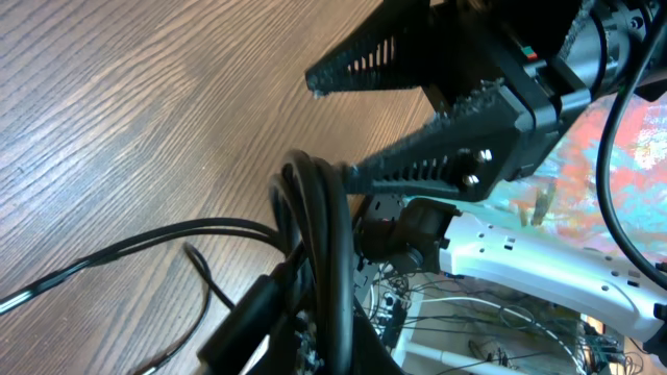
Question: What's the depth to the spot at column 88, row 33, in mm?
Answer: approx. 344 mm

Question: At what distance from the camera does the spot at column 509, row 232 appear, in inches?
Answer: approx. 14.7 in

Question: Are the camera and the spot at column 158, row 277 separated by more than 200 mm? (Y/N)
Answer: Y

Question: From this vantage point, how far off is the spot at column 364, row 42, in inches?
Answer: approx. 7.1 in

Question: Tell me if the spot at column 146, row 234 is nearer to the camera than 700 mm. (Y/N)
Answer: Y

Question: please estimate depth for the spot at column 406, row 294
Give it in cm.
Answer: approx. 175.6 cm

